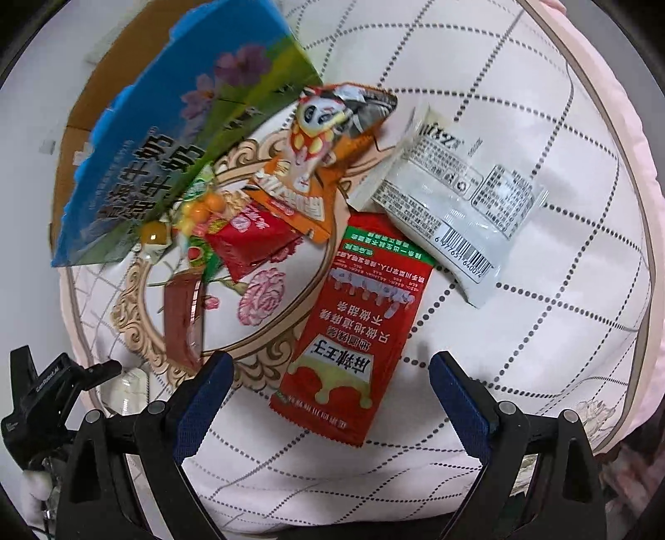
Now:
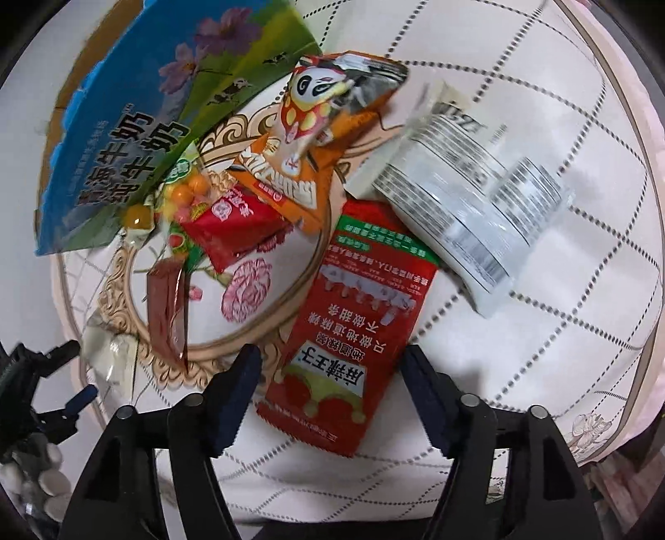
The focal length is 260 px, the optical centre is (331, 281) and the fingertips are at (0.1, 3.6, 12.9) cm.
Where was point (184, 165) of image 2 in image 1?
[201, 185]
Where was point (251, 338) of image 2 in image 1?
[268, 339]
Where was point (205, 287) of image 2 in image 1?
[221, 296]
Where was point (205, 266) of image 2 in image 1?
[221, 276]
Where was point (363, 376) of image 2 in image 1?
[370, 364]
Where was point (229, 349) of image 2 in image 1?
[244, 351]
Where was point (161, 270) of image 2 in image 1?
[179, 281]
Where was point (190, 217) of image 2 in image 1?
[209, 230]
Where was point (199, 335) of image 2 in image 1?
[215, 341]
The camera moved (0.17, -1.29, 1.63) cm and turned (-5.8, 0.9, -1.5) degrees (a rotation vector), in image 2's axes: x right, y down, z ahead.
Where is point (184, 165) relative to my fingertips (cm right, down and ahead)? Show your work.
Match in image 1: (201, 185)
Lens distortion: too large to triangulate
Depth by eye ≈ 15.4 cm
Right of the camera ≈ -10.8 cm
Down from the camera ≈ -8.5 cm
Offset = (right, down, depth) − fingertips = (-10.8, -8.5, 15.4) − (0.1, 3.6, 12.9) = (-10.9, -12.1, 2.5) cm
Is that point where the fingertips would close? no
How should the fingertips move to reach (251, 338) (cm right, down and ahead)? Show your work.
Match in image 1: (268, 339)
Lens distortion: small
With the camera's turn undone = (268, 339) rotated by (5.8, -0.9, 1.5) degrees = (264, 310)
Disparity in y = 310 − 338 = -28 px
Pixels from centre = 310 − 281 = 29 px
Depth = (focal length × move down − pixels from centre × move ahead) / disparity = (260 × (-1.29) − 29 × 1.63) / (-28) = (-335.4 − 47.27) / (-28) = -382.67 / (-28) = 13.7 cm
Right of the camera ≈ -4.4 cm
Down from the camera ≈ 3.2 cm
Offset = (right, down, depth) − fingertips = (-4.4, 3.2, 13.7) − (0.1, 3.6, 12.9) = (-4.5, -0.4, 0.8) cm
Is that point where the fingertips would close? maybe
